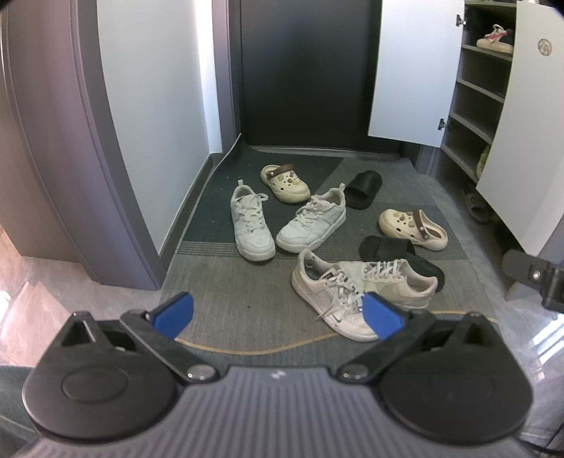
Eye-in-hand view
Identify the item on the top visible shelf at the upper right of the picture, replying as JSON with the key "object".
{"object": "shoe"}
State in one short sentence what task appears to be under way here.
Footwear scattered on the floor seems to be getting tidied up, probably into the open cabinet.
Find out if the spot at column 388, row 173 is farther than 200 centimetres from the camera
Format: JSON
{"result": false}
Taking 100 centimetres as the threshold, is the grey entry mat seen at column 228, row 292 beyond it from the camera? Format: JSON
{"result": false}
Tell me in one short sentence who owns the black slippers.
I can't tell from the photo who owns the black slippers.
